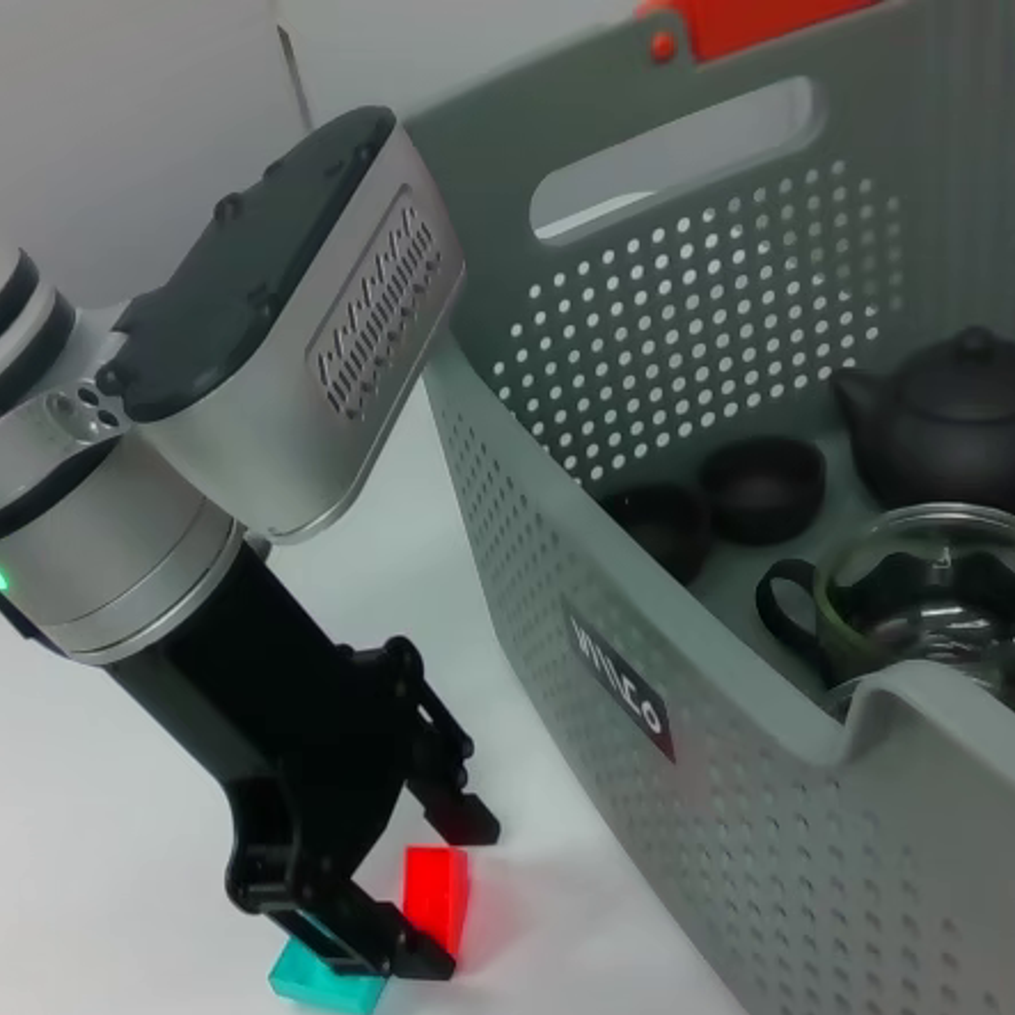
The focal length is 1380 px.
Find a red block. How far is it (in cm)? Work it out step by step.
Location: (434, 906)
Edge pixels: (436, 846), (436, 940)
Size in the image = 940 − 846 = 94 px
True size ≈ 2.7 cm
Depth = focal length × true size ÷ size in the image = 1380 × 2.7 ÷ 94 = 39.6 cm
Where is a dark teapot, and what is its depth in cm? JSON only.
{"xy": [974, 425], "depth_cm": 48.4}
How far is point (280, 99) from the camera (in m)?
0.770
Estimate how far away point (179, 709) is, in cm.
32.2
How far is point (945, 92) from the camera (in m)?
0.488
